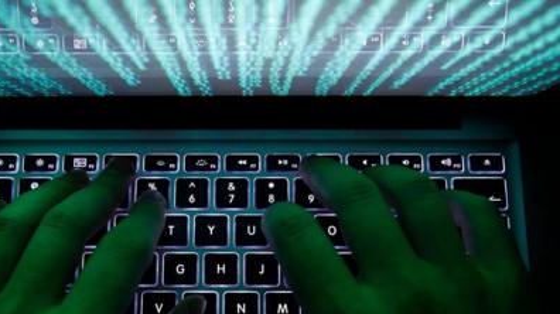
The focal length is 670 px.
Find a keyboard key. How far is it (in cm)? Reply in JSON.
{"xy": [485, 188], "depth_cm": 32.3}
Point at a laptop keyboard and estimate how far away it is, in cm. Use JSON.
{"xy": [208, 228], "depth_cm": 31.8}
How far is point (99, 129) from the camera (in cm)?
33.0
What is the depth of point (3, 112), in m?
0.334
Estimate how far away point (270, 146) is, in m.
0.327
